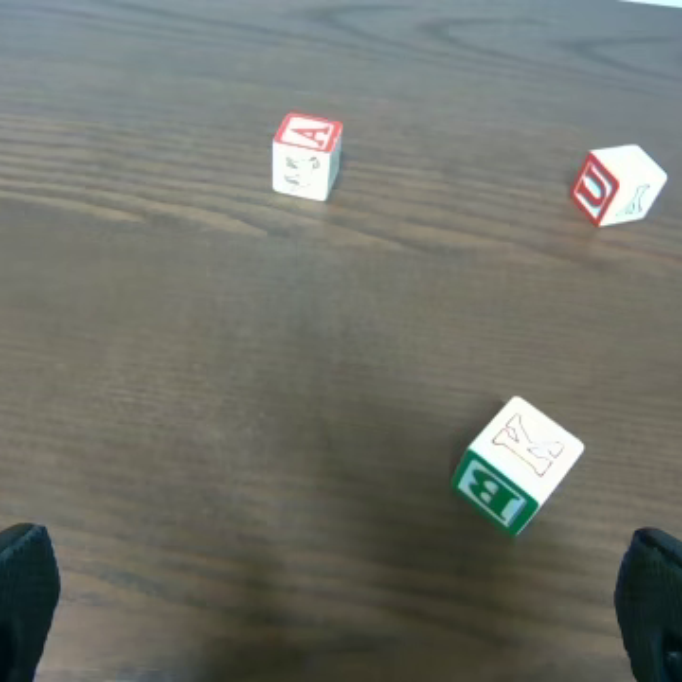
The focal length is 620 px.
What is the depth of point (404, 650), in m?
0.193
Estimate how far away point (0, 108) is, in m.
0.356
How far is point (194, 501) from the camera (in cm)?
21.8
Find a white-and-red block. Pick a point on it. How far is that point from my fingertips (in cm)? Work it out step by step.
Where the fingertips would meet: at (325, 559), depth ≈ 9.5 cm
White-and-red block: at (620, 180), depth ≈ 31.0 cm
Ahead = object depth − fingertip depth = 31.0 − 9.5 = 21.5 cm
Right of the fingertips ≈ 14.7 cm
Down from the fingertips ≈ -11.5 cm
Total distance = √(ahead² + right² + down²) = √(21.5² + 14.7² + (-11.5)²) = 28.5 cm
